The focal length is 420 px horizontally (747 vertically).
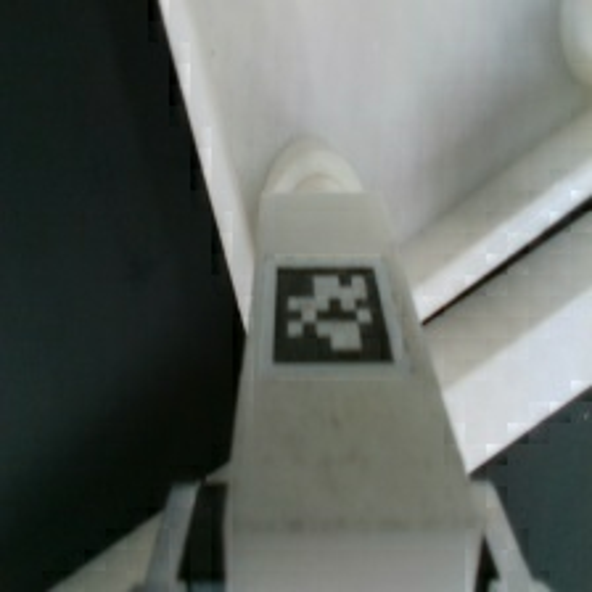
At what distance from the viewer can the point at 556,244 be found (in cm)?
14.6

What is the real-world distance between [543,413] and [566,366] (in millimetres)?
12

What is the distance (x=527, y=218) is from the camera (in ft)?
0.42

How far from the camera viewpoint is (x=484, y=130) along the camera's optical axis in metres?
0.15

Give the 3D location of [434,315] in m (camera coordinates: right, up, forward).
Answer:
(0.048, -0.005, 0.150)

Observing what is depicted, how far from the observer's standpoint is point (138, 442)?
15.3cm

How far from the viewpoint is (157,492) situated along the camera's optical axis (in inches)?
6.16

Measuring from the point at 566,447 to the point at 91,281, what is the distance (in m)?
0.19

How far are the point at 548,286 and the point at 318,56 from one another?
0.09m

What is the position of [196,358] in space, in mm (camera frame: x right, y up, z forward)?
(-37, -14, 151)

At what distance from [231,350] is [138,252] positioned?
0.121 feet

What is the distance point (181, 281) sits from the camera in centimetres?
14.6

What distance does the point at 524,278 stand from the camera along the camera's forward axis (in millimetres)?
140

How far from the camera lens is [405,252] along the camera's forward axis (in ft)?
0.49

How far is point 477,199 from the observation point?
152mm

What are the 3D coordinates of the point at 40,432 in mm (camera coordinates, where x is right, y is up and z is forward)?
(-92, -28, 148)

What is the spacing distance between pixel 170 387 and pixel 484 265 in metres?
0.11
